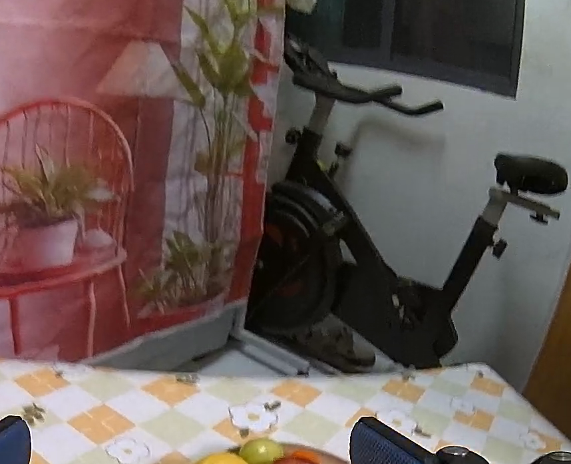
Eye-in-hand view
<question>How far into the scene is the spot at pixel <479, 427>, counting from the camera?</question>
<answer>23.0 in</answer>
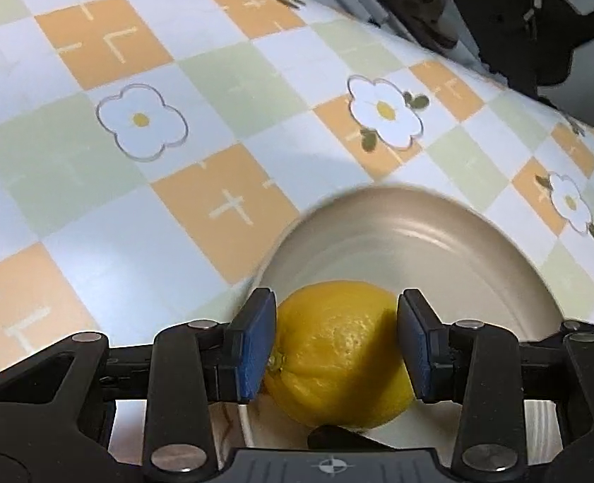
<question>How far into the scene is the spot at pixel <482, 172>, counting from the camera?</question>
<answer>13.4 in</answer>
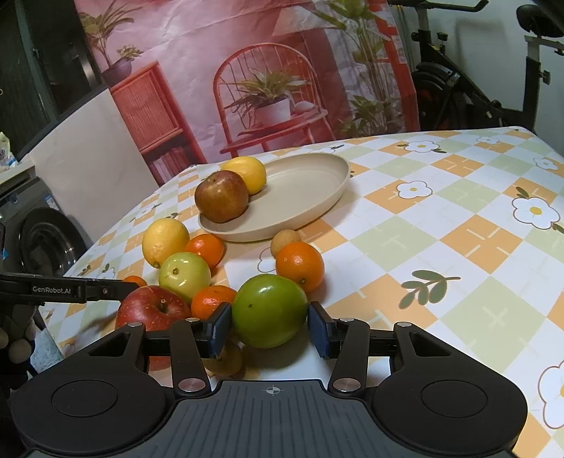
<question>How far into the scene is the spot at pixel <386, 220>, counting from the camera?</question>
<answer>8.9 in</answer>
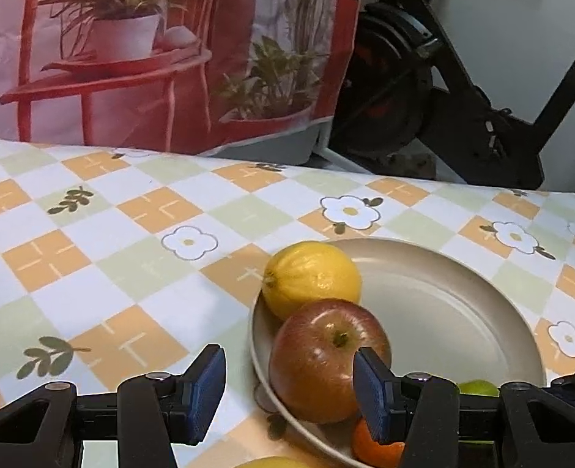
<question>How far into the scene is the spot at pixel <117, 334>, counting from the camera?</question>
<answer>10.7 in</answer>
